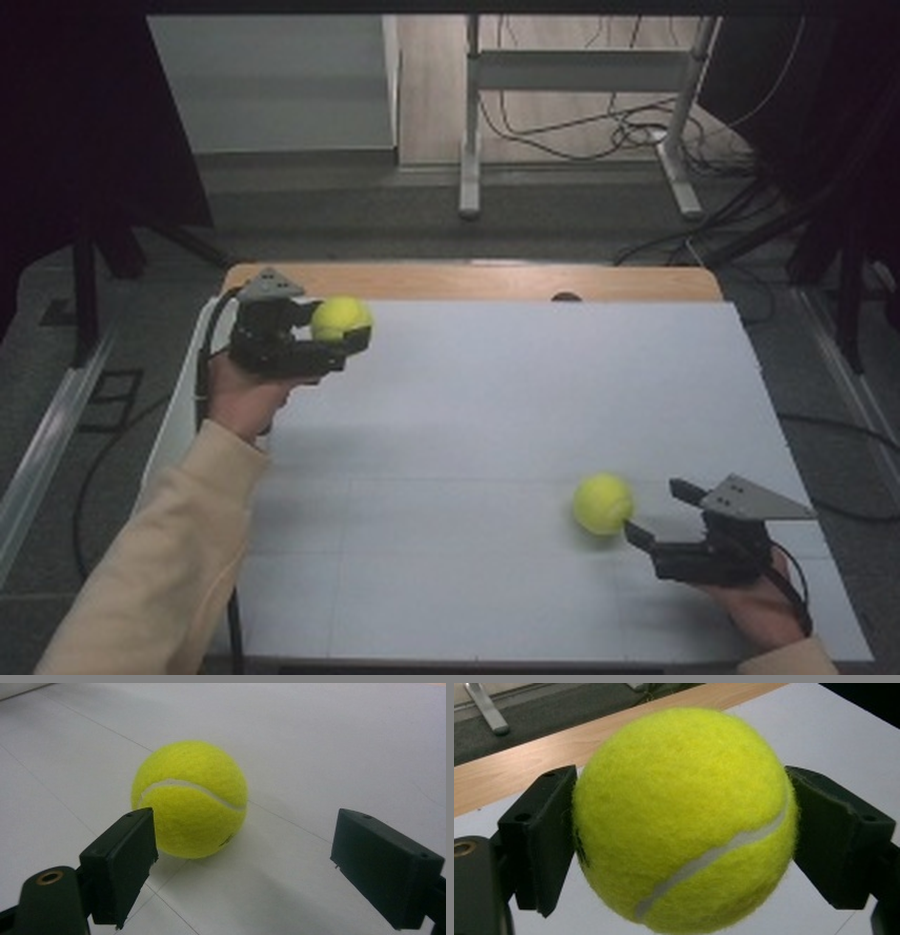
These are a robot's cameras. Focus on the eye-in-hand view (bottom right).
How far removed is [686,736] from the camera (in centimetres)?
6.3

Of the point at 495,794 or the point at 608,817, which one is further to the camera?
the point at 495,794

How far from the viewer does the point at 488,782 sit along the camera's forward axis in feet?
1.149

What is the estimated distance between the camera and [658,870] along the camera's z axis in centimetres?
6.0

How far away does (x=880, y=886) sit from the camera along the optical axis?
0.078 meters

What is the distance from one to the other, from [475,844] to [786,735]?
46.0 cm

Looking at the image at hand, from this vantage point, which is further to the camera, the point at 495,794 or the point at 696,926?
the point at 495,794

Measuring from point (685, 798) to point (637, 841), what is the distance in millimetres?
13

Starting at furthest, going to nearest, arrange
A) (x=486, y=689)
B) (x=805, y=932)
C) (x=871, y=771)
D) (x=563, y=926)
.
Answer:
(x=486, y=689), (x=871, y=771), (x=805, y=932), (x=563, y=926)

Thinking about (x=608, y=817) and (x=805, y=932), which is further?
(x=805, y=932)

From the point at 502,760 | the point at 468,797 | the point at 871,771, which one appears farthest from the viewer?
the point at 871,771

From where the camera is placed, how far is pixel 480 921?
0.167 ft

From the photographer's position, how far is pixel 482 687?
5.020ft

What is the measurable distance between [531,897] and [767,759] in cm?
6.7

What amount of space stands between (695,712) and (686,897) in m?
0.041

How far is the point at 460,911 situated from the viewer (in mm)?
52

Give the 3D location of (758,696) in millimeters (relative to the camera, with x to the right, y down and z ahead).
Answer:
(149, -209, 574)

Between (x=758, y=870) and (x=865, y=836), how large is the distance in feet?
0.108

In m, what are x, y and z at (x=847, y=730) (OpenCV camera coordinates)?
(0.273, -0.127, 0.503)

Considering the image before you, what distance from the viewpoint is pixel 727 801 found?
59 mm

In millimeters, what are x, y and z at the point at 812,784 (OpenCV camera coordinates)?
(41, -7, 94)

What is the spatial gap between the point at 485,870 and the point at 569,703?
1766mm

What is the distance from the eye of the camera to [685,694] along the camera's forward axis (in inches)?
21.37
